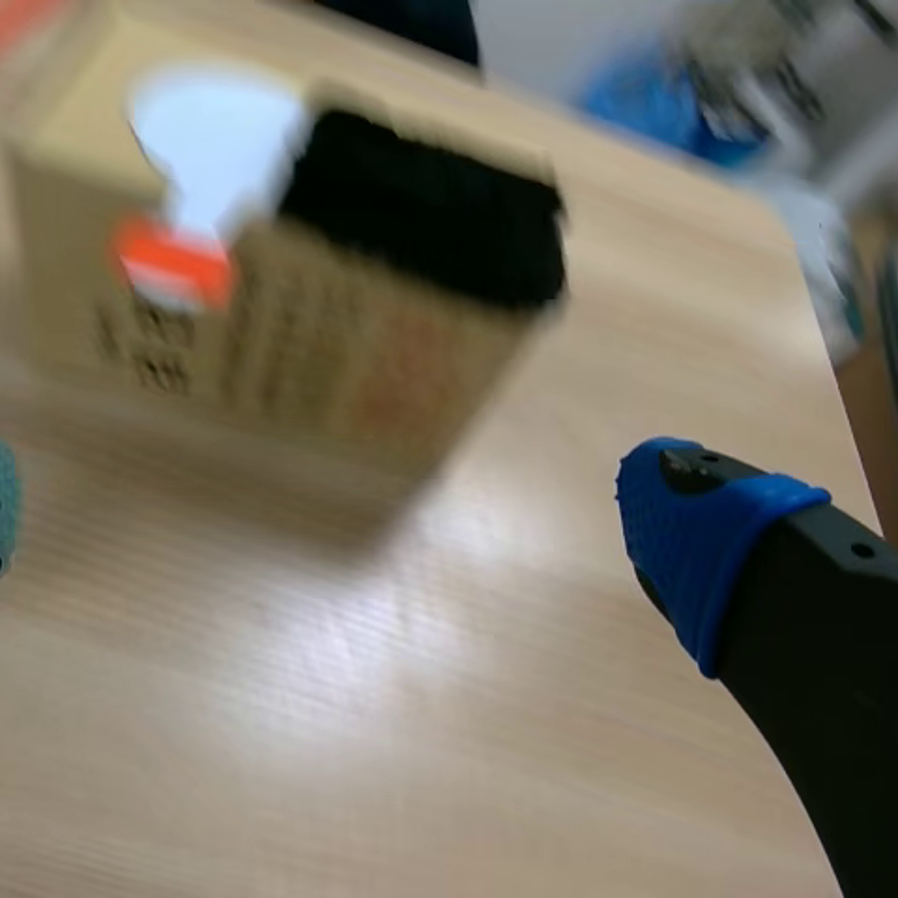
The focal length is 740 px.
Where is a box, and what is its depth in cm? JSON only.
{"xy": [347, 347], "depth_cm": 26.0}
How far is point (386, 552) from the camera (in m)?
0.297
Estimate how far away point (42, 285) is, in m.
0.253
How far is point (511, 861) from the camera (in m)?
0.246
